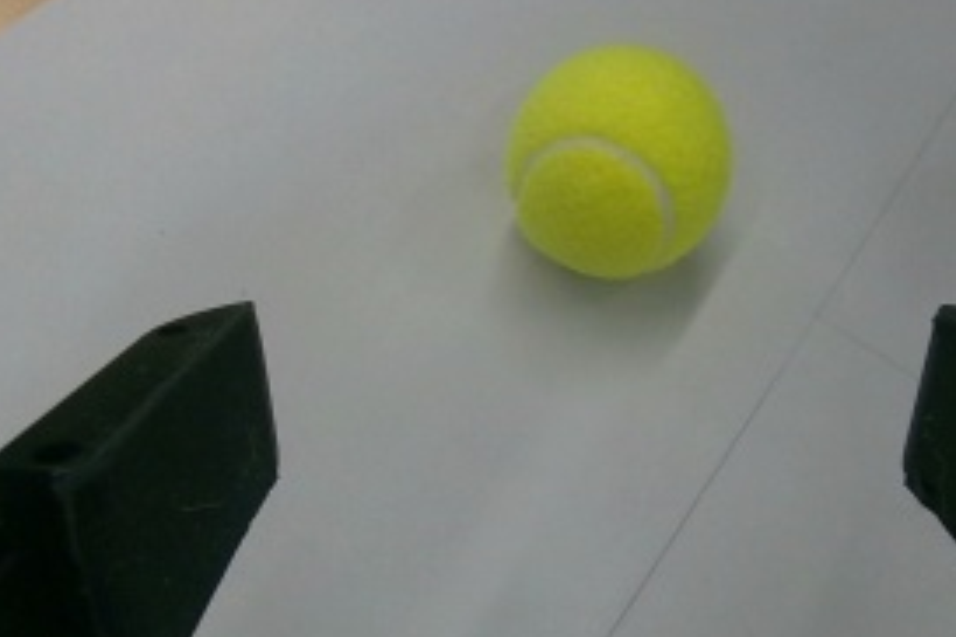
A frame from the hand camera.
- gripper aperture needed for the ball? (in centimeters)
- About 6.1 cm
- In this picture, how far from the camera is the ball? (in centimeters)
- About 19.7 cm
